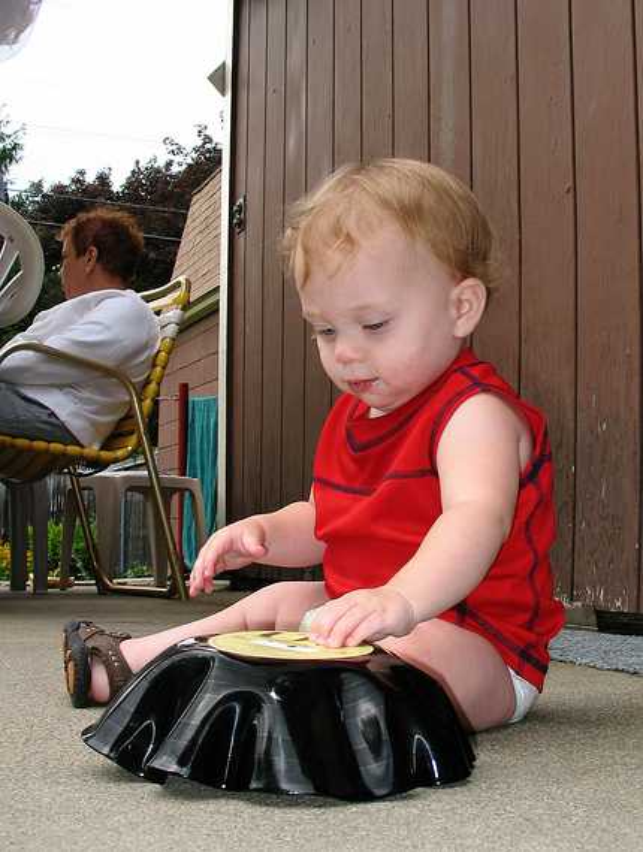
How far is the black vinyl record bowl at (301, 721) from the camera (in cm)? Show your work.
Opposite edges: (81, 733), (475, 756)
Real size ≈ 31.4 cm
Apparent size = sqrt((475 - 81)^2 + (756 - 733)^2) = 395 px
Focal length ≈ 1070 px
Depth = focal length * real size / apparent size = 1070 * 31.4 / 395 = 85.1 cm
